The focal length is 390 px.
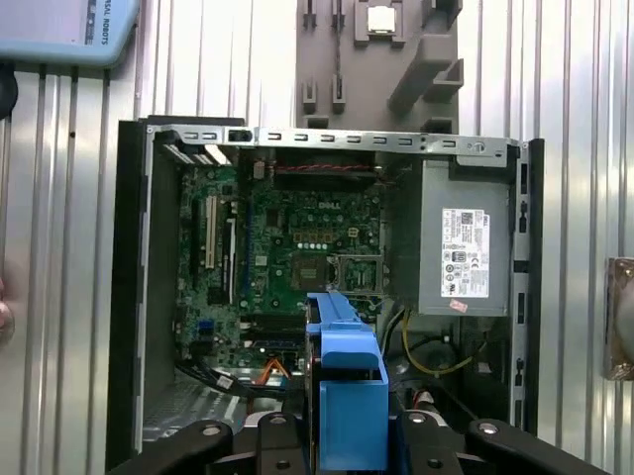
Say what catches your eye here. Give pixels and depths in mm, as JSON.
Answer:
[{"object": "blue carrier", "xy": [347, 387], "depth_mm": 121}]

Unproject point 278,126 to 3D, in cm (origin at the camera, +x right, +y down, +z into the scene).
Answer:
(-4.6, -14.9, 50.6)

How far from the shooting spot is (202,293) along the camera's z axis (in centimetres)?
48.0

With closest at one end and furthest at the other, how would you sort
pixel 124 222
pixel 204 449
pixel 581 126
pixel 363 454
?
pixel 204 449 → pixel 363 454 → pixel 124 222 → pixel 581 126

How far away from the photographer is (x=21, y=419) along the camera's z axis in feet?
1.60

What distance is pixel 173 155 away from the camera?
1.367 ft

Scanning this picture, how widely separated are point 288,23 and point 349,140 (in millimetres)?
276

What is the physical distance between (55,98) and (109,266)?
0.747 ft

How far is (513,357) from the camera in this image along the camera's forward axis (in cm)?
33.6

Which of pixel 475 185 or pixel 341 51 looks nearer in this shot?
pixel 475 185

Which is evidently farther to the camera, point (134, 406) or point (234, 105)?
point (234, 105)

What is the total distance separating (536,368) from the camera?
33.2 centimetres

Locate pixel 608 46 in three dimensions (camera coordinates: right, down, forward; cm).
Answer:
(39.5, -26.4, 52.2)

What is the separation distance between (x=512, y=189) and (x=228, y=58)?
380 mm

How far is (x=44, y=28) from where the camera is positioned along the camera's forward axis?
1.563 feet

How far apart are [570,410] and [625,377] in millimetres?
82

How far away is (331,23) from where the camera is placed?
50.2 cm

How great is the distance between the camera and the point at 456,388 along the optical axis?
473mm
